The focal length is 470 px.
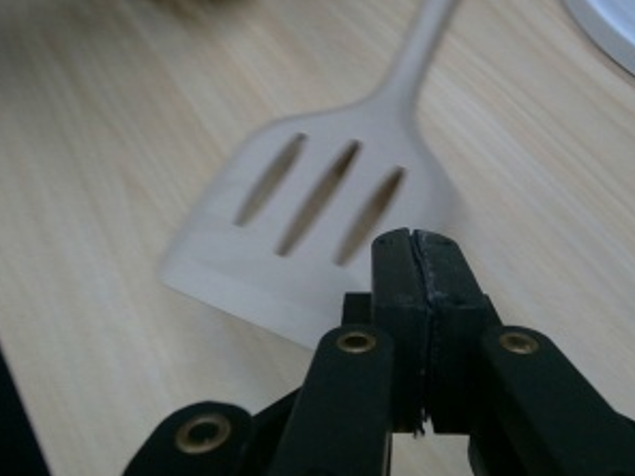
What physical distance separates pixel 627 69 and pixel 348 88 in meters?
0.122

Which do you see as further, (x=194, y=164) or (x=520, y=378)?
(x=194, y=164)

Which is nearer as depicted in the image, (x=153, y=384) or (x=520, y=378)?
(x=520, y=378)

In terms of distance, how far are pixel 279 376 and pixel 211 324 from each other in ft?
0.104

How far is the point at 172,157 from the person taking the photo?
0.665ft

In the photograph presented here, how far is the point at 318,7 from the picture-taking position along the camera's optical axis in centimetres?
22.4

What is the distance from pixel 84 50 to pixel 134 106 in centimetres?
4.4

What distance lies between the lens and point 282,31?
0.222 meters

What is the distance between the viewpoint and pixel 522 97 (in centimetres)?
19.1

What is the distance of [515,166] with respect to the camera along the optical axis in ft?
0.590

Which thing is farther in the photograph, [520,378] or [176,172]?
[176,172]

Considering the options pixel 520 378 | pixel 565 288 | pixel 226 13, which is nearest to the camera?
pixel 520 378

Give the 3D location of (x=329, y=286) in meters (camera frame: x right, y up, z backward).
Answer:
(0.004, -0.014, -0.132)

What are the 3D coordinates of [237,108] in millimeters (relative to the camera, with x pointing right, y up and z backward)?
(-34, 56, -208)

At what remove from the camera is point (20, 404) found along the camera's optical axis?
186 millimetres

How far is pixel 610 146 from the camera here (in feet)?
0.582

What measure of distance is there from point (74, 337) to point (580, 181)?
0.656 feet

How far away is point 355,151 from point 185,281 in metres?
0.074

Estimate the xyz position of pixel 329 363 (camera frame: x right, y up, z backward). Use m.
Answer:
(0.002, -0.018, -0.065)

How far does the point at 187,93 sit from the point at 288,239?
0.109 m

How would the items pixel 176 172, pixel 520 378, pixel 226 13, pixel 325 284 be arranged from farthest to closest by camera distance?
pixel 226 13 > pixel 176 172 > pixel 325 284 > pixel 520 378

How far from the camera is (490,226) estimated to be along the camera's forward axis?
6.77 inches

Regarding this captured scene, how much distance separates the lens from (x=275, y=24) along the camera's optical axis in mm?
224
